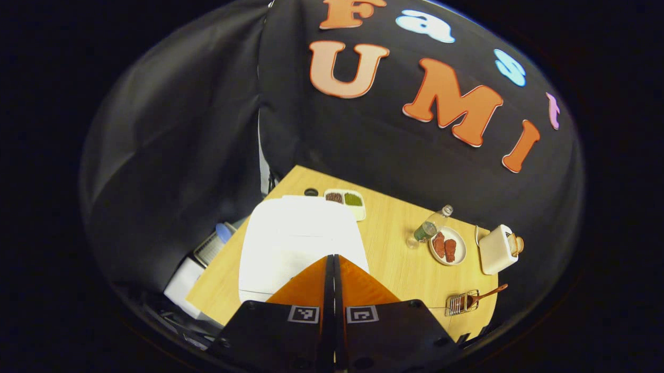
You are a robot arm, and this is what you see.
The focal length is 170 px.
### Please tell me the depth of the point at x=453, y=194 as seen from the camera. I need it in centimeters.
66.0cm

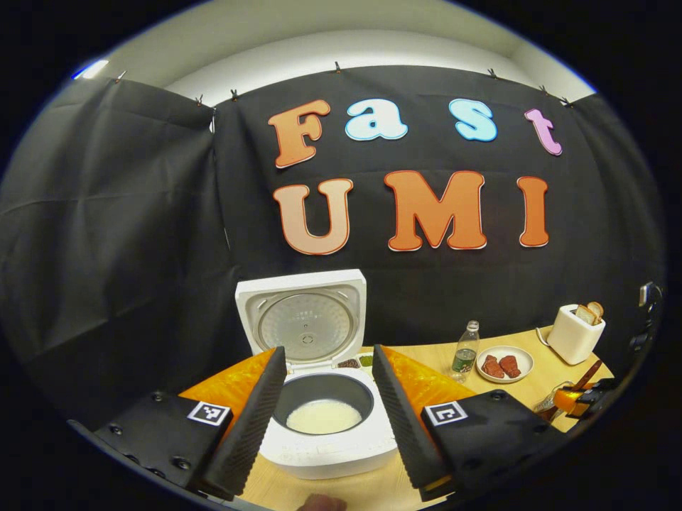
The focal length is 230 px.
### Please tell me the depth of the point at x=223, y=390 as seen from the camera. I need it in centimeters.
8.2cm

